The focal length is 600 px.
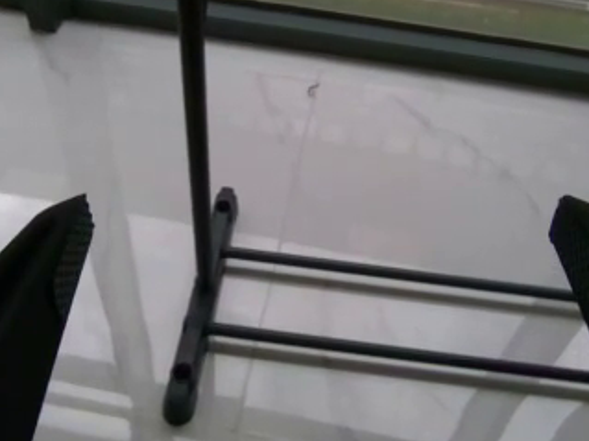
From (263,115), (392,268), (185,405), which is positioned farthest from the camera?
(263,115)

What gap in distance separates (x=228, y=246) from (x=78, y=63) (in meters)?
0.612

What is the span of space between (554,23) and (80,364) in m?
1.198

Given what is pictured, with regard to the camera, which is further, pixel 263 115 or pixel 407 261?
pixel 263 115

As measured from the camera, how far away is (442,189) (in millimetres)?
1108

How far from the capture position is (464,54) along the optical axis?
52.32 inches

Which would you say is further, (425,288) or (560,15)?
(560,15)

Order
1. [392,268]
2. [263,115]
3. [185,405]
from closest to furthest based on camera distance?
[185,405] < [392,268] < [263,115]

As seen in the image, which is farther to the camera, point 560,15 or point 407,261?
point 560,15

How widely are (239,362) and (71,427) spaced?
0.231m

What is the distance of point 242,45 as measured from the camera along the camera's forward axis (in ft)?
4.469

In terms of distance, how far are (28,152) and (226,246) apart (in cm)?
42.7

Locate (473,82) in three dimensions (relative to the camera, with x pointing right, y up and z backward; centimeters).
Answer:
(39.3, 30.8, -134.9)

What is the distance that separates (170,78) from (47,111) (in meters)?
0.257

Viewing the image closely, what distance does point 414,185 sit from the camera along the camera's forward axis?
110.5cm

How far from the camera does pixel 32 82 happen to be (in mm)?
1203

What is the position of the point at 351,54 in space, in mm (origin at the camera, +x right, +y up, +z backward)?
(125, 374, -1358)

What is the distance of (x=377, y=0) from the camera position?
1360 millimetres

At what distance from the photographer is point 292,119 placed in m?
1.204

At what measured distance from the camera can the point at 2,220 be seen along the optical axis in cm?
95.2

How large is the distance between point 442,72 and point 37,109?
2.832 feet

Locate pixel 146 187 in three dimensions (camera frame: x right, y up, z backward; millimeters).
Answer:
(-260, 58, -1038)

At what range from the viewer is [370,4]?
136.8cm
